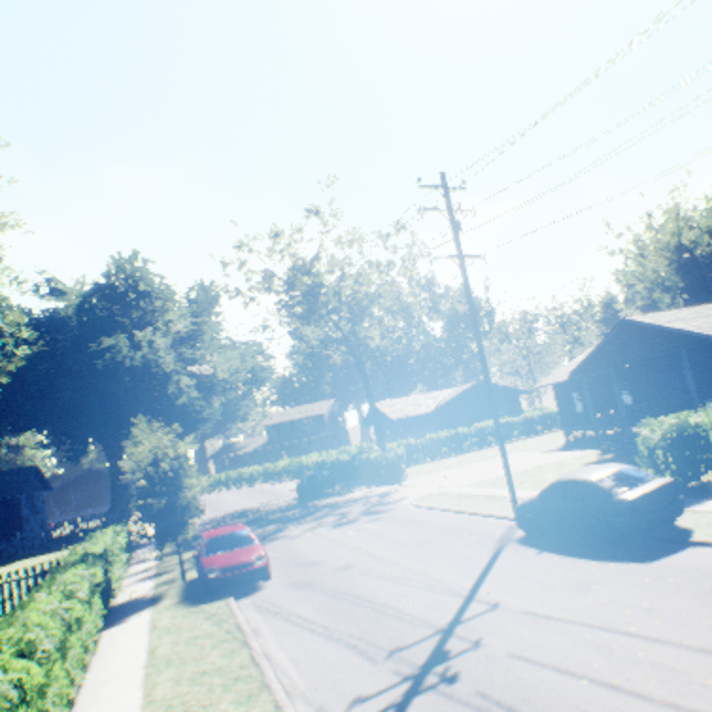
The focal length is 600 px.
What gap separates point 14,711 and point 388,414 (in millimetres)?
55567

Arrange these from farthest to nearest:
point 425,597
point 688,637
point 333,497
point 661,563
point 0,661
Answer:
1. point 333,497
2. point 425,597
3. point 661,563
4. point 0,661
5. point 688,637

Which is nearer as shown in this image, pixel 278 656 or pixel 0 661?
pixel 0 661

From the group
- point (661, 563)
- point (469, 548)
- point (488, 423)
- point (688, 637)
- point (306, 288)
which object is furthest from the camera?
point (488, 423)

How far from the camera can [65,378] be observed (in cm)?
5913

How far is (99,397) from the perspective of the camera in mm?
60945

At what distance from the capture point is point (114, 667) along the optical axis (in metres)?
13.3

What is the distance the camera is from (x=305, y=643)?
12188 mm

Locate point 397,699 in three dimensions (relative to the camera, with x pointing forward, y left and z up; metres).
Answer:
(8.67, -0.64, -4.88)

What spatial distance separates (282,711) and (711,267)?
2330 inches

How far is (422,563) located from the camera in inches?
643

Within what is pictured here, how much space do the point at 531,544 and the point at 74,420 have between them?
57.9m

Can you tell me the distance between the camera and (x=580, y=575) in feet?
39.7

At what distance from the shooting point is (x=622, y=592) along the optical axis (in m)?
10.6

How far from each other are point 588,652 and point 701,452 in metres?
11.8

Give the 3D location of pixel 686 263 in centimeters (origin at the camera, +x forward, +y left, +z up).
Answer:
(5598, -3274, 910)

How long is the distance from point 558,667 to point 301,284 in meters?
42.8

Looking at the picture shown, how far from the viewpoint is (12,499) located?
164 feet

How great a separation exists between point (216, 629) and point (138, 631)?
2796 millimetres

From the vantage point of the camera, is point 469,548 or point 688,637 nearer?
point 688,637

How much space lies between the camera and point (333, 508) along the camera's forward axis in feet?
111

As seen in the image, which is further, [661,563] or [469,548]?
[469,548]

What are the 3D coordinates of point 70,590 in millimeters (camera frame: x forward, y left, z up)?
(13687, 5904, -4942)
